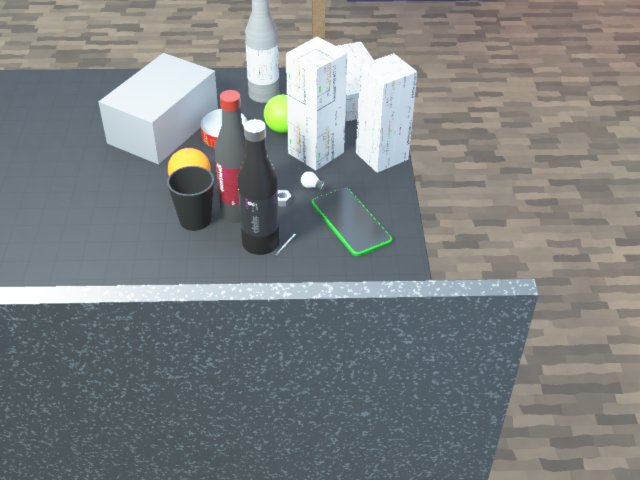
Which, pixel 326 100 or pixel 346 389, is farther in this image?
pixel 326 100

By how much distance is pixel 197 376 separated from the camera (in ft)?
2.838

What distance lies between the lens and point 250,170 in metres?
1.278

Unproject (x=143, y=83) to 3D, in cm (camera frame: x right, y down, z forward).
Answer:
(-31.7, -28.1, 156.2)

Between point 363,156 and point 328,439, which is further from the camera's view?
point 363,156

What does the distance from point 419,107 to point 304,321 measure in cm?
229.2

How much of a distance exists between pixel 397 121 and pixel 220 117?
33.2 centimetres

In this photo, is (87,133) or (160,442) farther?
(87,133)

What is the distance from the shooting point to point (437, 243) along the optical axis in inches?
99.52

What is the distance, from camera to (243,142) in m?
1.339

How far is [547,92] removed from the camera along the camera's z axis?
10.122 feet

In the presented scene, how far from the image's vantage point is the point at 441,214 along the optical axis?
103.06 inches

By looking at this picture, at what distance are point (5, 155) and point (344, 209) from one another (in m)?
0.621

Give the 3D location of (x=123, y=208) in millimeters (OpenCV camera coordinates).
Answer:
(-329, -53, 1460)

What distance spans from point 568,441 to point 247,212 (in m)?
1.129

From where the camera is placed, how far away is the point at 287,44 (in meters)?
3.297

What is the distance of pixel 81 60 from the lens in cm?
320.3
